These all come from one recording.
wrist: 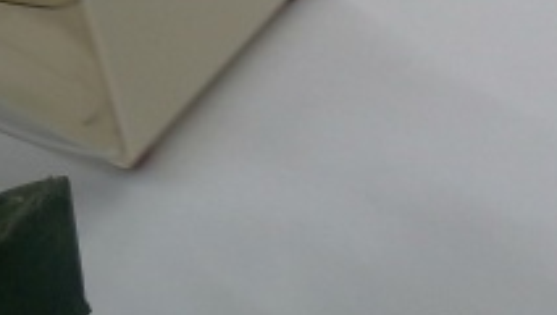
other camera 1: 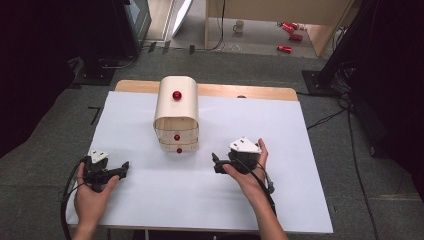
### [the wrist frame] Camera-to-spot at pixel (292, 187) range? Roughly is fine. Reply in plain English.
That's 21 centimeters.

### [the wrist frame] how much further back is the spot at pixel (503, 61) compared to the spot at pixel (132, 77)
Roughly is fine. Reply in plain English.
6 centimeters behind.

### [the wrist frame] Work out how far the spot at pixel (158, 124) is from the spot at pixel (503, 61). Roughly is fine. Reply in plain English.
That's roughly 15 centimeters.

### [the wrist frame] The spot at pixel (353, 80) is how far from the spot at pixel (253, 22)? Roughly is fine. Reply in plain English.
roughly 5 centimeters

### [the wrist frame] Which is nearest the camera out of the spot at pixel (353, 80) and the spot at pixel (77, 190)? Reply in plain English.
That's the spot at pixel (77, 190).

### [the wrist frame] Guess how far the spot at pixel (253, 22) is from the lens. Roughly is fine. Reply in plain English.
The depth is 25 centimeters.

